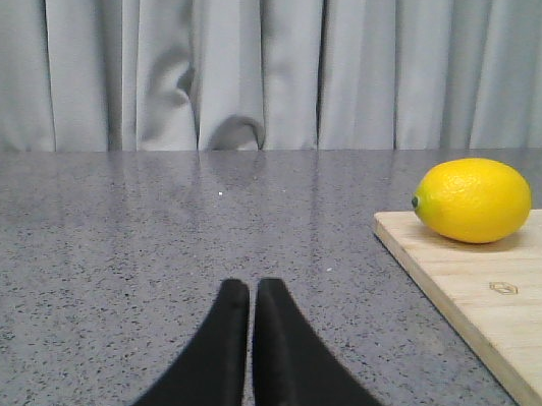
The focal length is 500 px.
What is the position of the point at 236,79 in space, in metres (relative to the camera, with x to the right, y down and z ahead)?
(-0.048, -0.172, 0.691)

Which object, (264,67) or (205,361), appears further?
(264,67)

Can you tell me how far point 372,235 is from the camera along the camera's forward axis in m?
0.440

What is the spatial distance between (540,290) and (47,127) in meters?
0.620

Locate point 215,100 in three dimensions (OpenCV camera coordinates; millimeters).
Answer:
(-79, -146, 702)

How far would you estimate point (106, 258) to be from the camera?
38.1cm

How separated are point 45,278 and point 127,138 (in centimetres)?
39.2

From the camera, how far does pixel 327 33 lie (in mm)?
701

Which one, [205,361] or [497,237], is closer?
[205,361]

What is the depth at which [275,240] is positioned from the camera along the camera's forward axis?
1.393 ft

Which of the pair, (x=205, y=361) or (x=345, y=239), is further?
(x=345, y=239)

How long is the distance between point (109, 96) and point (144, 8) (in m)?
0.132

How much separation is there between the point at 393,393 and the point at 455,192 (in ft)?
0.523

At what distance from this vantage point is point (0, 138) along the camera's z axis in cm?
67.5

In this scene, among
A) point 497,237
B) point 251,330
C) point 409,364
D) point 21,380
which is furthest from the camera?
point 497,237

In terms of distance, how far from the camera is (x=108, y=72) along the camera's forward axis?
685mm

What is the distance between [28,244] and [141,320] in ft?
0.513

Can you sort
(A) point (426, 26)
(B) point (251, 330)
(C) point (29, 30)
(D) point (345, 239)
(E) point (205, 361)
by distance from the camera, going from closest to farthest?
(E) point (205, 361), (B) point (251, 330), (D) point (345, 239), (C) point (29, 30), (A) point (426, 26)

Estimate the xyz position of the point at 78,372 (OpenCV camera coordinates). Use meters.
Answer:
(-0.098, 0.086, 0.260)

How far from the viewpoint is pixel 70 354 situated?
0.274m

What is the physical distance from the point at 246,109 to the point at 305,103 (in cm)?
8.8

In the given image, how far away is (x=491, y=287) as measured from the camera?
0.323 meters

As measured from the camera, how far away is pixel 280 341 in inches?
3.44
